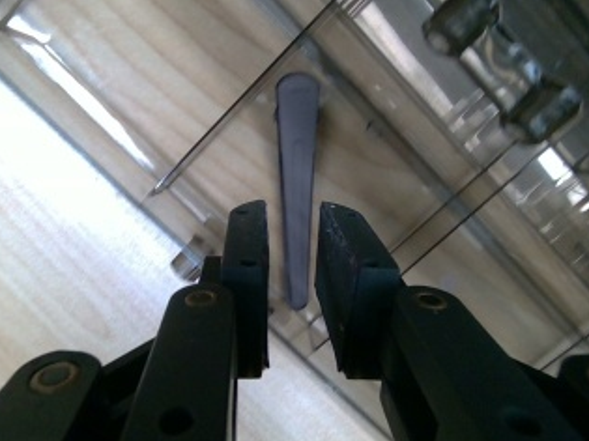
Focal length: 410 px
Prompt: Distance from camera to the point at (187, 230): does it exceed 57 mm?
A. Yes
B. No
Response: A.

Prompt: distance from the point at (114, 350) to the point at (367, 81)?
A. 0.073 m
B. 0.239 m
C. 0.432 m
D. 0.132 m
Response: D.

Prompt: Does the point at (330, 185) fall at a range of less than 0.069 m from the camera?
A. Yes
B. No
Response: B.

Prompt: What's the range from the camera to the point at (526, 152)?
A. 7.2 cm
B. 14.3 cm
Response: B.

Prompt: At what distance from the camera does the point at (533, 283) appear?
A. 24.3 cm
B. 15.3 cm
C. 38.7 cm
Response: B.

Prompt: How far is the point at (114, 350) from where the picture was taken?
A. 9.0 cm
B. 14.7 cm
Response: B.

